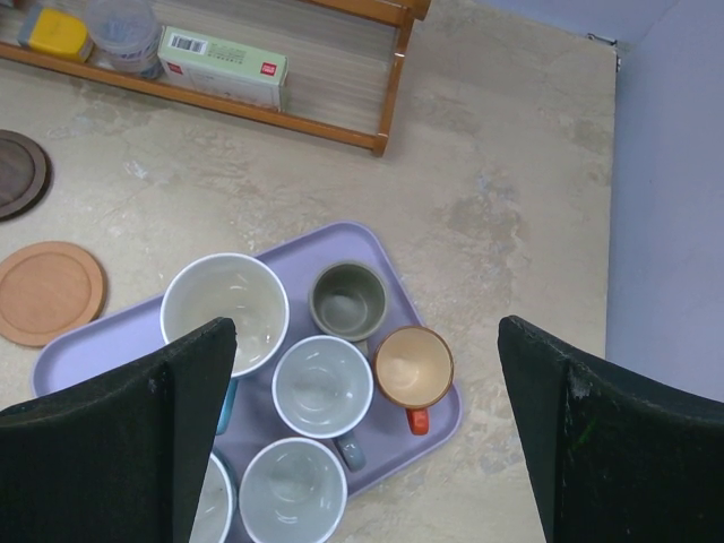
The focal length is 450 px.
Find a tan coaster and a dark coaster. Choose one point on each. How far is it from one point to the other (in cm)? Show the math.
Tan coaster: at (51, 279), depth ≈ 37.0 cm
Dark coaster: at (24, 163), depth ≈ 39.4 cm
Offset across the image ≈ 11.3 cm
Depth offset = 39.4 − 37.0 = 2.4 cm
Distance = √(offset across the image² + depth offset²) = √(11.3² + 2.4²) = 11.6 cm
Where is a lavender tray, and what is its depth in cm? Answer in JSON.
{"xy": [127, 334], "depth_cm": 37.2}
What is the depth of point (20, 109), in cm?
41.3
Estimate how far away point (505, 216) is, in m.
0.470
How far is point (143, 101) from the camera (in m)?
0.436
